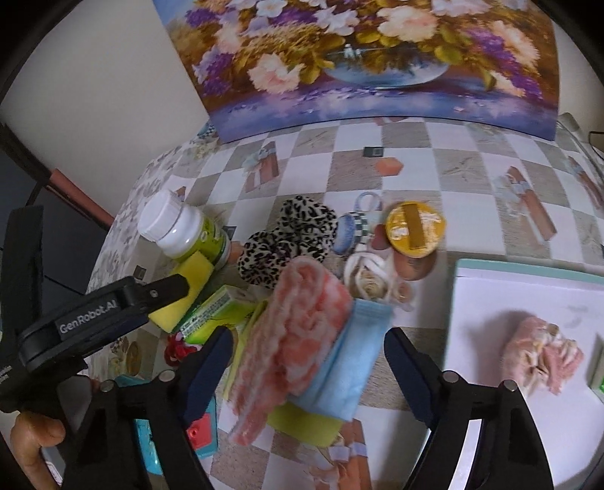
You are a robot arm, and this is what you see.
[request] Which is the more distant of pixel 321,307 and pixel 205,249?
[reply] pixel 205,249
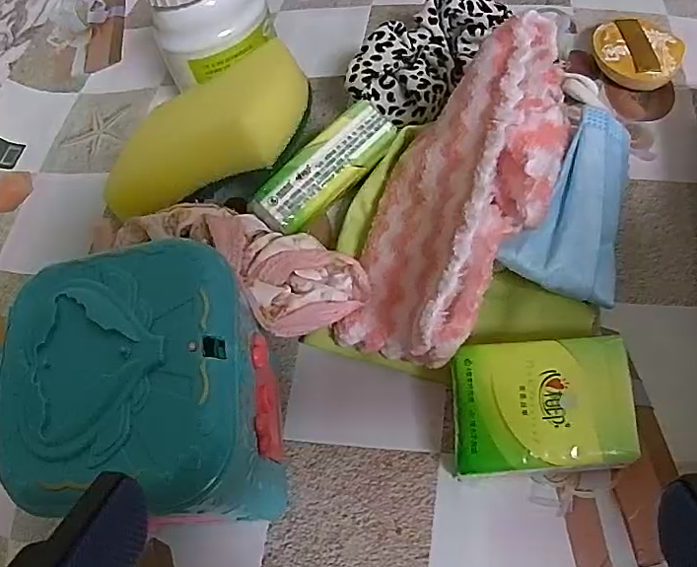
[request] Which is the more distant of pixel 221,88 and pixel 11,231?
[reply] pixel 11,231
